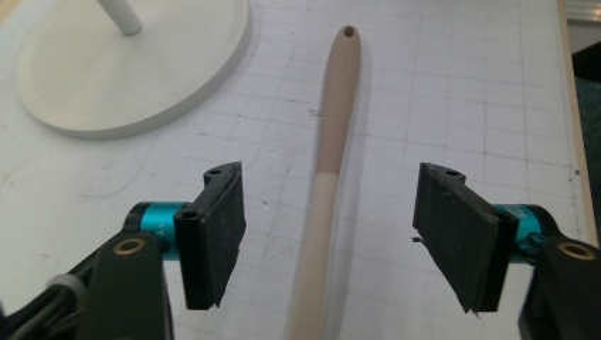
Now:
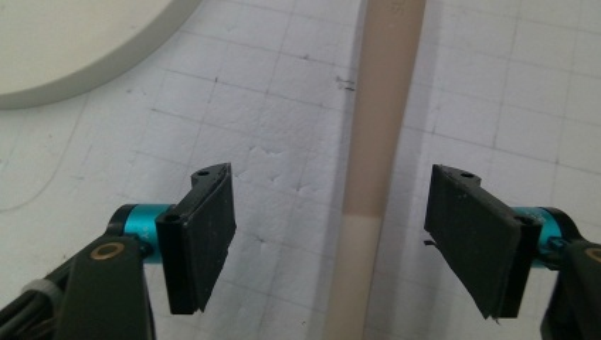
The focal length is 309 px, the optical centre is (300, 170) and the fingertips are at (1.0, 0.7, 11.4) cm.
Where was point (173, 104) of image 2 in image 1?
[212, 130]
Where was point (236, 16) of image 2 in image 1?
[250, 81]
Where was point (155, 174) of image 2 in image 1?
[200, 170]
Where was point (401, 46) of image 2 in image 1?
[346, 89]
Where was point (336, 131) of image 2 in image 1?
[311, 138]
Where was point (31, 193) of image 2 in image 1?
[122, 185]
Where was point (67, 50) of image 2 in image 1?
[152, 103]
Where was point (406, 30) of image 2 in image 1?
[348, 81]
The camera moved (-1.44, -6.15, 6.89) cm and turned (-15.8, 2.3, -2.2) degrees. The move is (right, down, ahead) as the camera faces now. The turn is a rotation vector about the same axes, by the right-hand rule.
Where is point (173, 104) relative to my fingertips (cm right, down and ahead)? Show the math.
Match in image 1: (212, 130)
Lens distortion: small
Corrected for the turn = (212, 130) rotated by (15.8, -2.3, 2.2) degrees = (194, 32)
Shift in y = 32 − 104 = -72 px
Pixels from centre = 32 − 170 = -138 px
Depth = (focal length × move down − pixels from centre × move ahead) / shift = (309 × (-6.15) − (-138) × 6.89) / (-72) = (-1900.35 − (-950.82)) / (-72) = -949.53 / (-72) = 13.2 cm
Right of the camera = (x − centre x) × depth / focal length = (173 − 300) × 13.2 / 309 = -5.4 cm
Down from the camera = (y − centre y) × depth / focal length = (104 − 170) × 13.2 / 309 = -2.8 cm
Offset = (right, down, depth) − fingertips = (-5.4, -2.8, 13.2) − (1.0, 0.7, 11.4) = (-6.4, -3.5, 1.8) cm
Between the fingers? no
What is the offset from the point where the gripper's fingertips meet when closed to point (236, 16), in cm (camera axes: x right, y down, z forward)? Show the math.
Match in image 1: (250, 81)
Lens distortion: small
Corrected for the turn = (250, 81) rotated by (15.8, -2.3, 2.2) degrees = (235, -26)
Shift in y = -26 − 16 = -42 px
Pixels from centre = -26 − 170 = -196 px
Depth = (focal length × move down − pixels from centre × move ahead) / shift = (309 × (-6.15) − (-196) × 6.89) / (-42) = (-1900.35 − (-1350.44)) / (-42) = -549.91 / (-42) = 13.1 cm
Right of the camera = (x − centre x) × depth / focal length = (236 − 300) × 13.1 / 309 = -2.7 cm
Down from the camera = (y − centre y) × depth / focal length = (16 − 170) × 13.1 / 309 = -6.5 cm
Offset = (right, down, depth) − fingertips = (-2.7, -6.5, 13.1) − (1.0, 0.7, 11.4) = (-3.7, -7.2, 1.7) cm
Between the fingers? no
